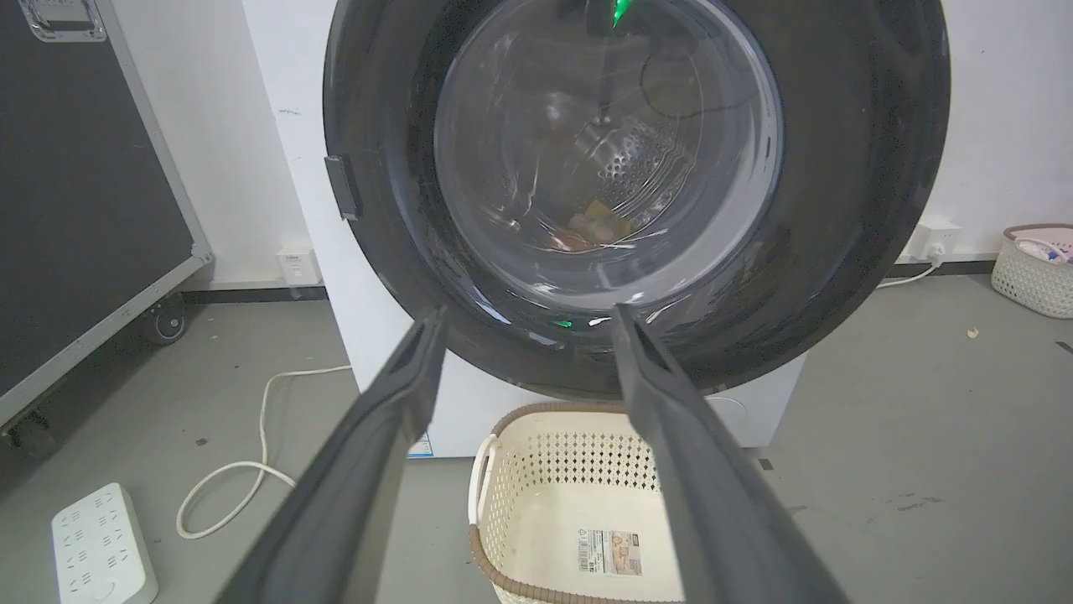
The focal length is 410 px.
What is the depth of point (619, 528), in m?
0.56
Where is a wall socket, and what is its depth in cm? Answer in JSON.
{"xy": [936, 231], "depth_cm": 99.4}
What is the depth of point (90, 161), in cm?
75.9
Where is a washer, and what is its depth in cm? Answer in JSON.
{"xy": [654, 153], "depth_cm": 44.0}
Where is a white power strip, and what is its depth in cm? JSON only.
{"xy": [106, 575], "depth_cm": 50.4}
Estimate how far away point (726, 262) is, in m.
0.45
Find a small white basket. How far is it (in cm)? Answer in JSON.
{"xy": [564, 487], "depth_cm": 61.3}
